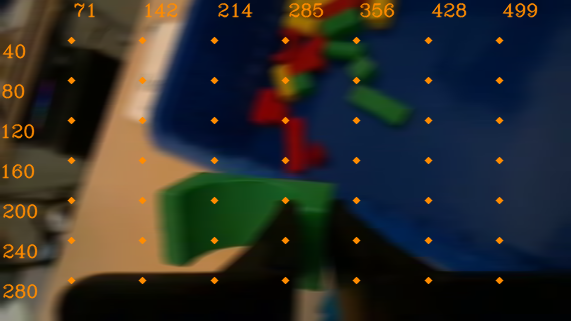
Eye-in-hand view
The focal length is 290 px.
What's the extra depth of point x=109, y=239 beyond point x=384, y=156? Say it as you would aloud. Fifteen inches
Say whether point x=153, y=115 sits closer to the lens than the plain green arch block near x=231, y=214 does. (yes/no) No
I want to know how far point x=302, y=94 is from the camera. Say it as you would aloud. Nineteen inches
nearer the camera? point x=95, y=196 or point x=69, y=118 Point x=95, y=196
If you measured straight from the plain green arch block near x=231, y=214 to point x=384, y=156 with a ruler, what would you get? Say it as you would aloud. Fourteen inches
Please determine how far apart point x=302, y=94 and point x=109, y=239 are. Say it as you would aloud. Twenty-eight inches
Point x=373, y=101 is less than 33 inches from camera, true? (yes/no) Yes
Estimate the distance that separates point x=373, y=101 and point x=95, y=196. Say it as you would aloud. Thirty-five inches
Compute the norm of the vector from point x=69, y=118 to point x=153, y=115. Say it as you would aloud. Fifty-six inches
